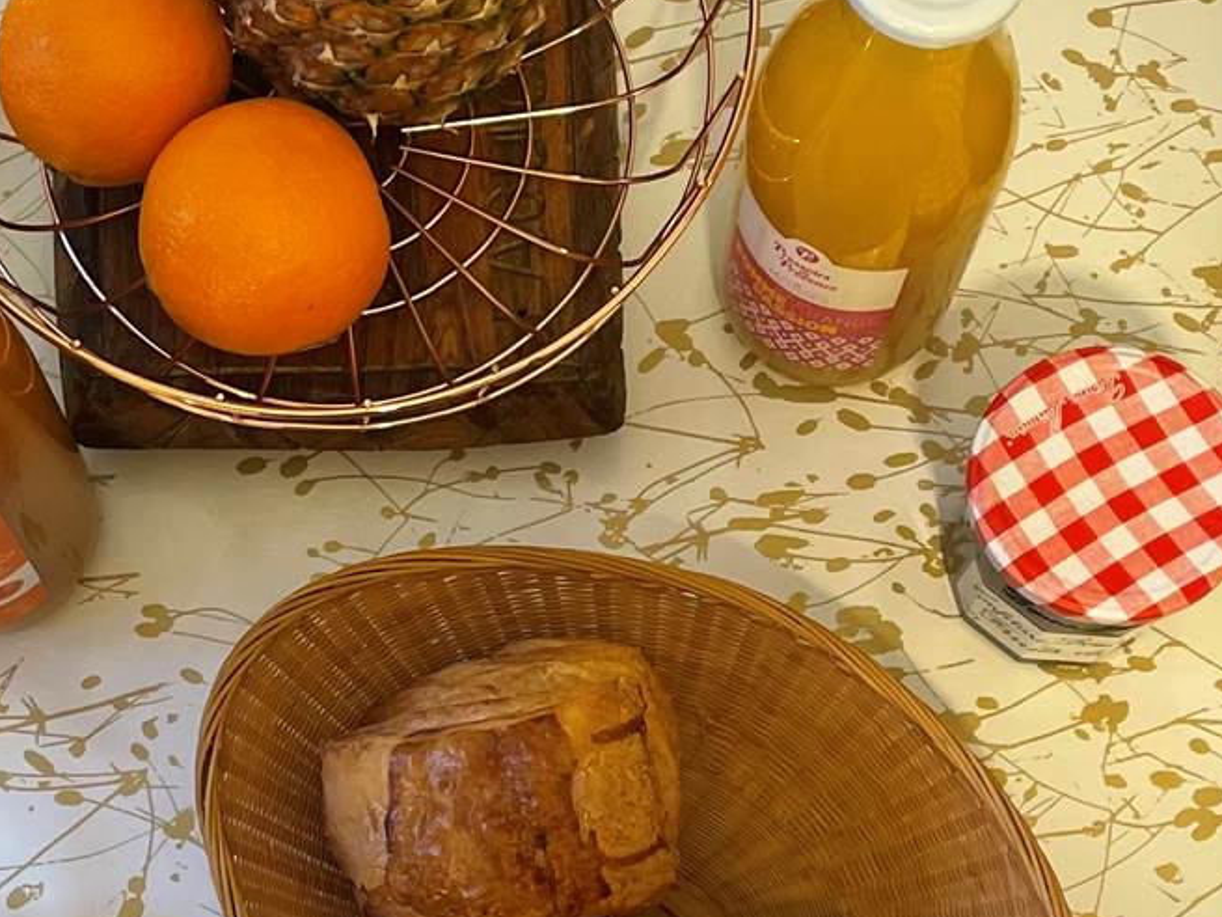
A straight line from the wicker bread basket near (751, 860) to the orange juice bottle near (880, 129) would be 21.3 cm long.
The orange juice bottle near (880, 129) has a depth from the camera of 60.5 cm.
